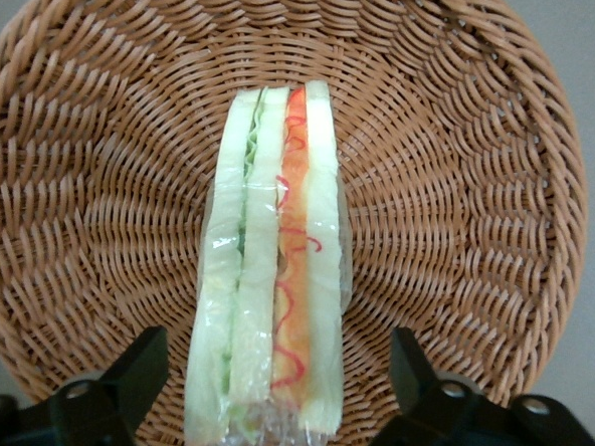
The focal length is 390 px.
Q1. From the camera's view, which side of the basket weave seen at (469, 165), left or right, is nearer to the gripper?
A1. left

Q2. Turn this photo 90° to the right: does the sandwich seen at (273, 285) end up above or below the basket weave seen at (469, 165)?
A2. above

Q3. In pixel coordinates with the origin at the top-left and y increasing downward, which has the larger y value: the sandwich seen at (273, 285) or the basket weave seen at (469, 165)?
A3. the sandwich

